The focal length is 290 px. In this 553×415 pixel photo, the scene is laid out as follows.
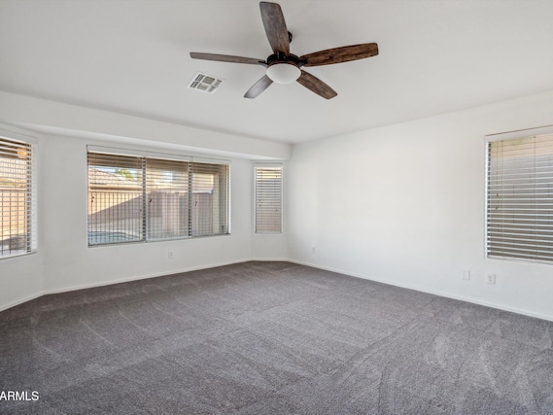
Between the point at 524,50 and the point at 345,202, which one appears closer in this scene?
the point at 524,50

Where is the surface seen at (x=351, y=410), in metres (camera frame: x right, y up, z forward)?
(0.47, -1.28, 1.83)

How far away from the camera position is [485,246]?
3629 mm

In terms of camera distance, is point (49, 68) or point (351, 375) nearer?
point (351, 375)

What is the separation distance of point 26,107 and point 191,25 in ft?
8.70

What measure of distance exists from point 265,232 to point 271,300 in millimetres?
2604

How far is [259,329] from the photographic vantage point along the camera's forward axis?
2971 millimetres

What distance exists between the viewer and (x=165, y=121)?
441 cm

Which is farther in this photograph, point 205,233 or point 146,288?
point 205,233

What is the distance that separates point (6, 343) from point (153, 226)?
2.54m

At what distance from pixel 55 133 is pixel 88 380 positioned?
3299mm

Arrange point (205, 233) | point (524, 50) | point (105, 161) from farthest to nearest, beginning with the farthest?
point (205, 233)
point (105, 161)
point (524, 50)

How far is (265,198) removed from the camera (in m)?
6.37

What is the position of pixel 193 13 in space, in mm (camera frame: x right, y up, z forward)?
(-551, 1297, 1948)

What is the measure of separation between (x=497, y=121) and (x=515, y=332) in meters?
2.40

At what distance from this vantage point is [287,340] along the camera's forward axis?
2749 millimetres

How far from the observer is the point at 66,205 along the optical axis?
4.18 meters

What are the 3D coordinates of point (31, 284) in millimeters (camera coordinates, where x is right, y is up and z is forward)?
(-3212, -1008, 3855)

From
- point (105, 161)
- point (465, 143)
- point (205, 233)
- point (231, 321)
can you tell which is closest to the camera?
point (231, 321)

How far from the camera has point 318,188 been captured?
569 centimetres

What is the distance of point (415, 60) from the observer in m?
2.52

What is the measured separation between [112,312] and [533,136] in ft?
17.4

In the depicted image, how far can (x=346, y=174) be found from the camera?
17.0ft
